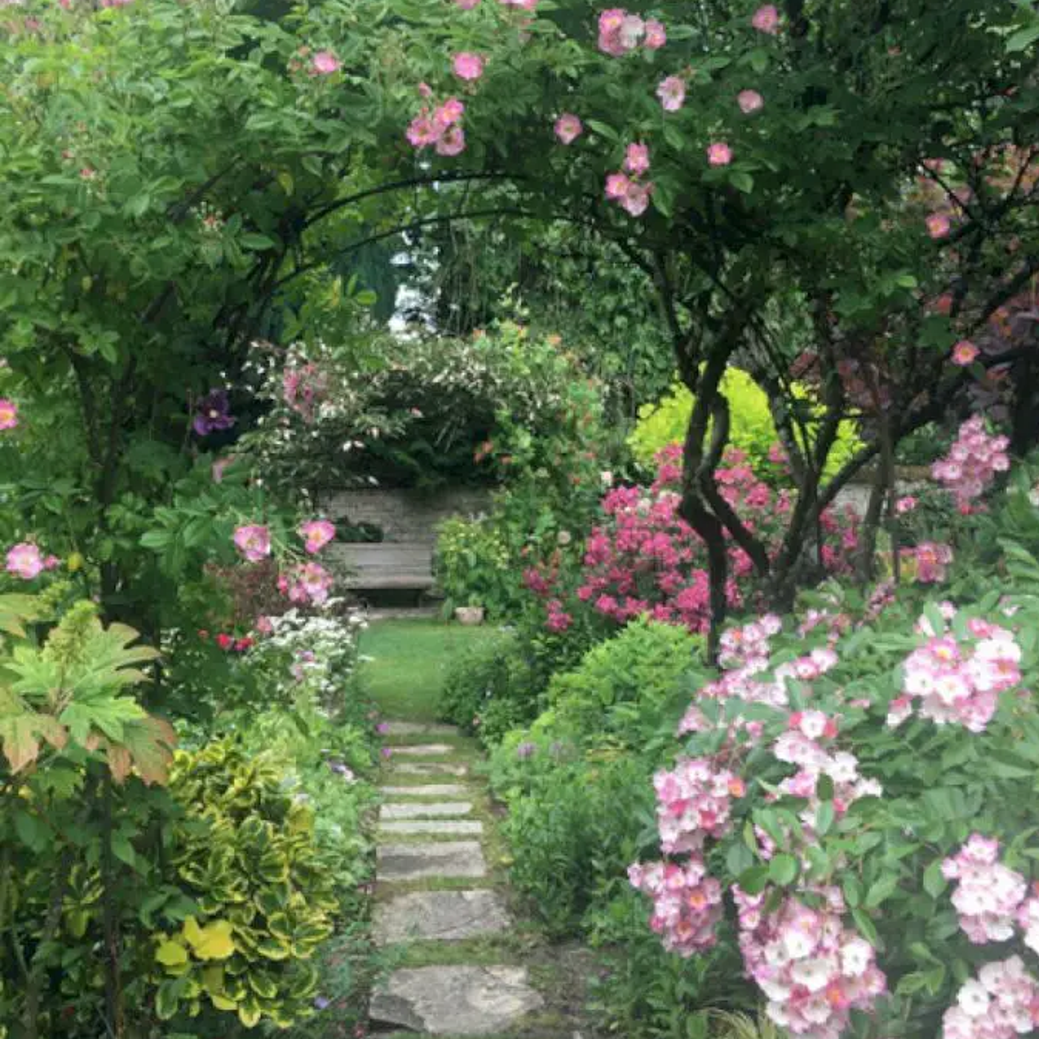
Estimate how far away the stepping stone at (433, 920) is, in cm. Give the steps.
Opposite edges: (373, 920), (506, 911)
Real span ≈ 35.3 cm
Span in pixels = √((506 − 373)² + (920 − 911)²) = 133 px
Focal length ≈ 1340 px
Distance from the camera = focal length × real span ÷ span in pixels = 1340 × 35.3 ÷ 133 = 355.7 cm
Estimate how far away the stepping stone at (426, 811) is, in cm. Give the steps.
Opposite edges: (379, 811), (472, 809)
Real span ≈ 31.0 cm
Span in pixels = √((472 − 379)² + (811 − 809)²) = 93 px
Distance from the camera = focal length × real span ÷ span in pixels = 1340 × 31.0 ÷ 93 = 446.7 cm
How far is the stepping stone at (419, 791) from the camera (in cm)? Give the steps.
Opposite edges: (381, 792), (468, 790)
Real span ≈ 30.8 cm
Span in pixels = √((468 − 381)² + (792 − 790)²) = 87 px
Distance from the camera = focal length × real span ÷ span in pixels = 1340 × 30.8 ÷ 87 = 474.4 cm
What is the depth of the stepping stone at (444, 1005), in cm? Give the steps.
Opposite edges: (370, 1000), (541, 1000)
Real span ≈ 38.9 cm
Span in pixels = 541 − 370 = 171 px
Distance from the camera = focal length × real span ÷ span in pixels = 1340 × 38.9 ÷ 171 = 304.8 cm
